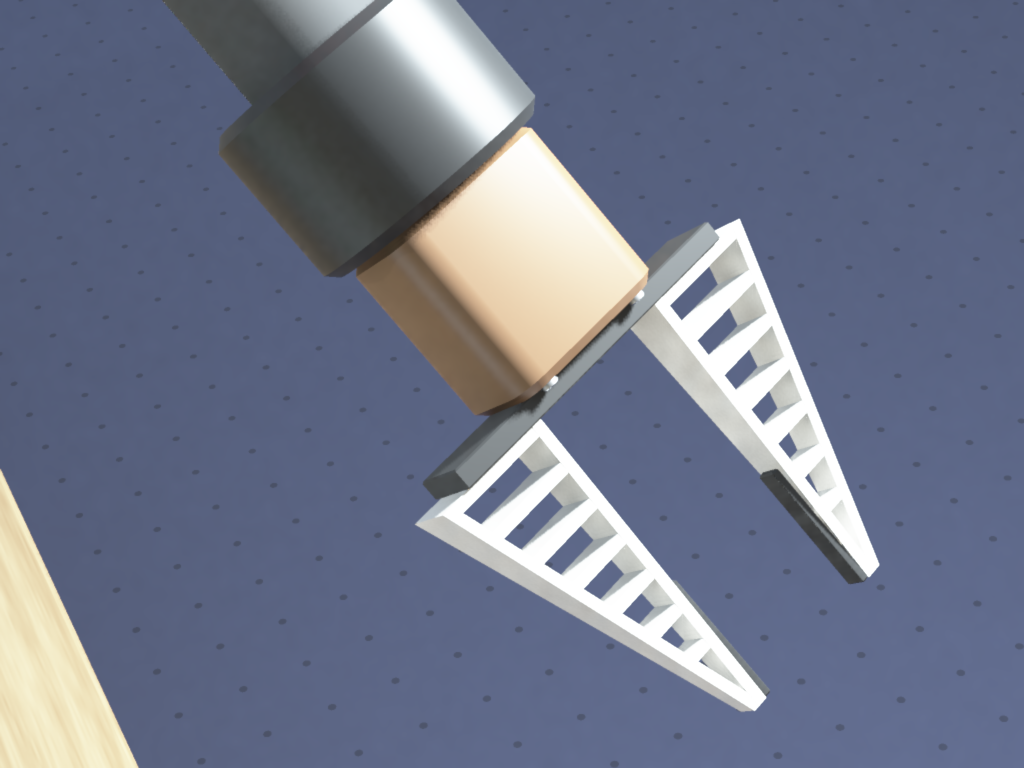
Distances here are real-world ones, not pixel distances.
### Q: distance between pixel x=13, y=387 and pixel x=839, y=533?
1.45m

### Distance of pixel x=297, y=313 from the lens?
1.95m

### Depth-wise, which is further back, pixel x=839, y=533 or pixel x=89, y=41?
Pixel x=89, y=41

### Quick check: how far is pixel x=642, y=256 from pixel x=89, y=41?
0.79m

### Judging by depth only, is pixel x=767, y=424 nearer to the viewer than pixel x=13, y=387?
Yes

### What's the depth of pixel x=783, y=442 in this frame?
1.75m

